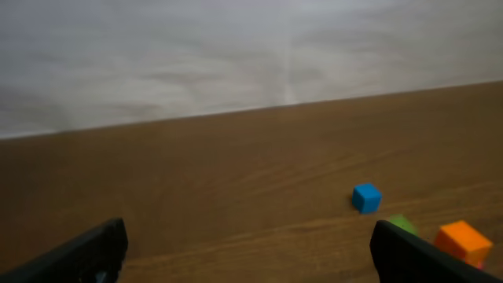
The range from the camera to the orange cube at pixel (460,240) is 0.219 m.
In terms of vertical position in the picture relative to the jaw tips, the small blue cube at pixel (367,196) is further up.
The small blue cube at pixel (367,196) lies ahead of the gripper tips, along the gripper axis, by 0.205 m.
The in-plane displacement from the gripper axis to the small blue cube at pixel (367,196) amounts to 0.146 m right and 0.139 m down.
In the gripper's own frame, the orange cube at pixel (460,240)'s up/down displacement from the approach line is 0.100 m down.
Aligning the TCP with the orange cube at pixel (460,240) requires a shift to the right.
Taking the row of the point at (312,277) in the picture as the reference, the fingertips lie above it.
